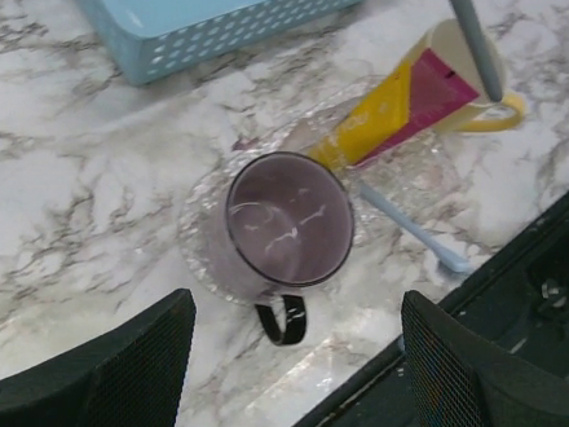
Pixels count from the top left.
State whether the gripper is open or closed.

Open, fingers apart

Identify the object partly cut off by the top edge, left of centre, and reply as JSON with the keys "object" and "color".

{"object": "basket", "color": "light blue"}

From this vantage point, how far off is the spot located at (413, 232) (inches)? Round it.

18 in

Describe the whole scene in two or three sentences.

A marble-patterned surface holds a greyish-purple mug with a black handle, along with clear dishware and a blue-grey utensil. A mug with a yellow handle and yellow and magenta colouring is at the upper right, and part of a light-blue basket shows at the upper left. Two dark gripper fingers reach in from the bottom, and a dark area fills the lower right corner.

